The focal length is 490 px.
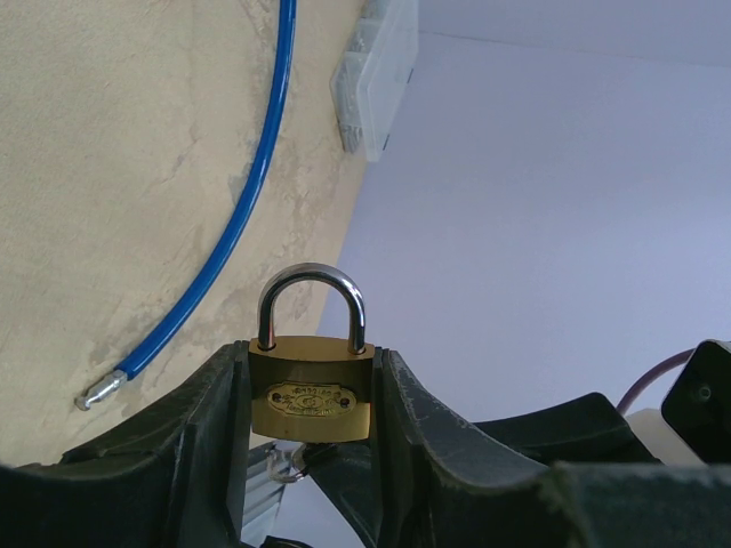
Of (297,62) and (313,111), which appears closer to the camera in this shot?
(297,62)

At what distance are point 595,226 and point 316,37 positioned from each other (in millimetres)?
487

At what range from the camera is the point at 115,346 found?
29.7 cm

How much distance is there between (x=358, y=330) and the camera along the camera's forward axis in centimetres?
13.7

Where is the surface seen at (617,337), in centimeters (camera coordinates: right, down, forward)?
(34.4, 8.7, 68.7)

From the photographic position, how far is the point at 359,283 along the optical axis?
0.766 meters

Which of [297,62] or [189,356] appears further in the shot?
[297,62]

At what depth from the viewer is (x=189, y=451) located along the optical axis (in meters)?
0.074

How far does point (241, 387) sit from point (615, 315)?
0.690 meters

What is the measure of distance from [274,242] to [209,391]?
15.88 inches

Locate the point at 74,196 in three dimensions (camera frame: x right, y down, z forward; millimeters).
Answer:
(-146, -39, 238)

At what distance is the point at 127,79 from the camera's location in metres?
0.253

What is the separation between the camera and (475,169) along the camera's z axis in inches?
30.69

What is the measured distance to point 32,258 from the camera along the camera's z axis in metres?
0.223

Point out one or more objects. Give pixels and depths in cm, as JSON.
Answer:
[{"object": "small brass padlock", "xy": [311, 394], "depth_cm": 13.2}]

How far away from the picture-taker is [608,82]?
77.8 centimetres

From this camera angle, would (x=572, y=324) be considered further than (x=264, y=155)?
Yes

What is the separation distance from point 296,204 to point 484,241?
0.339 m
